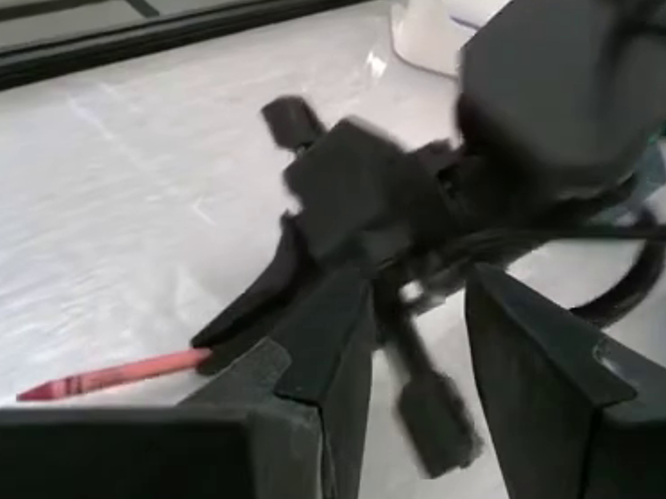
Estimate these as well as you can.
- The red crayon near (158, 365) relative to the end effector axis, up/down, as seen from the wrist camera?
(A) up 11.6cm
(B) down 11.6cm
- B
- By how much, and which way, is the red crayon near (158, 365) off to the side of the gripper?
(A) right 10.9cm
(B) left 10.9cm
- B
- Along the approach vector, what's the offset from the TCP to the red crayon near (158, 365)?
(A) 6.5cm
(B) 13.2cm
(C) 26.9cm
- B
